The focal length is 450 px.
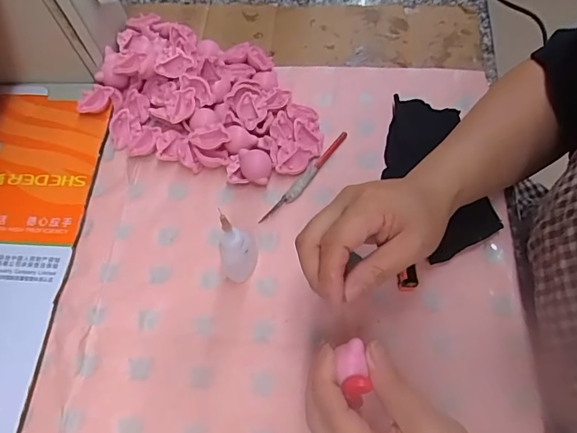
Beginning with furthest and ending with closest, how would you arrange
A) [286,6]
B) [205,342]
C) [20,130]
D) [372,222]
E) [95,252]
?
[286,6]
[20,130]
[95,252]
[205,342]
[372,222]

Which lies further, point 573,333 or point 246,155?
point 246,155

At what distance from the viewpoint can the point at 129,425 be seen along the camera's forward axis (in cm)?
33.1

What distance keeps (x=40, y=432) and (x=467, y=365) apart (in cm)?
32.4

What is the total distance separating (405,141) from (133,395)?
32.2 cm

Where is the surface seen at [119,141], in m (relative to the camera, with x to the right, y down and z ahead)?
(-0.165, -0.073, 0.438)

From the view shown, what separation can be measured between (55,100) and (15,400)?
283 mm

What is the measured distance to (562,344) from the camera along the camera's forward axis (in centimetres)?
29.2

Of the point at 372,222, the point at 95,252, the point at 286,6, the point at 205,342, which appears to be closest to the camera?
the point at 372,222

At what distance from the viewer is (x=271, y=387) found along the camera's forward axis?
0.332 meters

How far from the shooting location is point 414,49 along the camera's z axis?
47.5cm

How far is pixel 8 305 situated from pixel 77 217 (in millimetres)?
88

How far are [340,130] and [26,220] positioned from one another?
301 mm

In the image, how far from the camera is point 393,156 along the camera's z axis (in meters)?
0.422

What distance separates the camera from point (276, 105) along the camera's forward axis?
0.444 meters

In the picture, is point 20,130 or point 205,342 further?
point 20,130

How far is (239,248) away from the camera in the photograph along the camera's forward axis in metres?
0.341

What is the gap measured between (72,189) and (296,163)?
206mm

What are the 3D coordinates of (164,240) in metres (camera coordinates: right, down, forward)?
(-0.109, 0.021, 0.395)

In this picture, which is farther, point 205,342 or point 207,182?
point 207,182

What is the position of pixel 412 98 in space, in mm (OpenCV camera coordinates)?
(123, -116, 444)

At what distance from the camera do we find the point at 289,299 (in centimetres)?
36.2

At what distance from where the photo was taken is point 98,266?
0.388m
